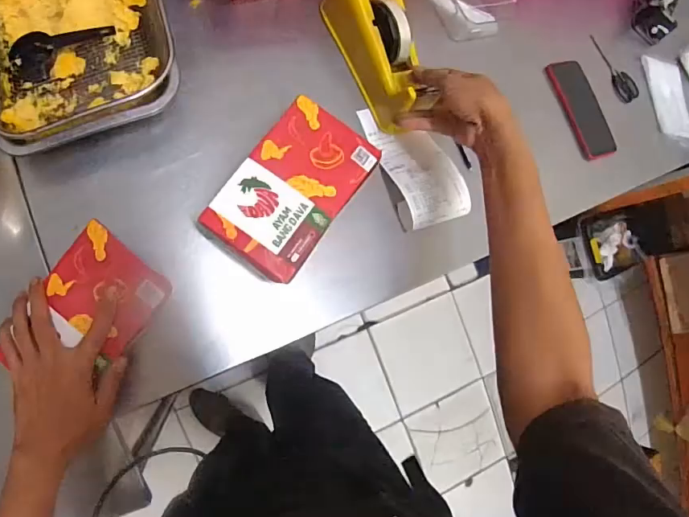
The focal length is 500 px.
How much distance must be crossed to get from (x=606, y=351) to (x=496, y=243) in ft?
5.090

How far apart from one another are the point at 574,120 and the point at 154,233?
23.76 inches

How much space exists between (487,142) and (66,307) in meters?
0.429

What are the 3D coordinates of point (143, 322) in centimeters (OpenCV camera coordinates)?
(-19.5, 5.9, 45.1)

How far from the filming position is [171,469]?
51.22 inches

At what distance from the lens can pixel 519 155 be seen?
419 millimetres

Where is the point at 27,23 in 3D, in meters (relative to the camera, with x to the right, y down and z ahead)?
(-0.364, -0.298, 0.457)

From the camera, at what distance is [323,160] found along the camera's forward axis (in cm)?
50.2

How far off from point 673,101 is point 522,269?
0.658 metres

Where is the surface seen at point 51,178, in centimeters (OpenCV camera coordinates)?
(-34.1, -10.4, 50.8)

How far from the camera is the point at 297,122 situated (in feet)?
1.668

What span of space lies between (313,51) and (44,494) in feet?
1.997

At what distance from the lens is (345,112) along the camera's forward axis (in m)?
0.638

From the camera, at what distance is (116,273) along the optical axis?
44.4cm

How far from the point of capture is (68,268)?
43.3cm

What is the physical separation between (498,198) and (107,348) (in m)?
0.389

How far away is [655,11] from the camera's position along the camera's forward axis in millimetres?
706

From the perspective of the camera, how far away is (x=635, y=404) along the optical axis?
5.196 ft
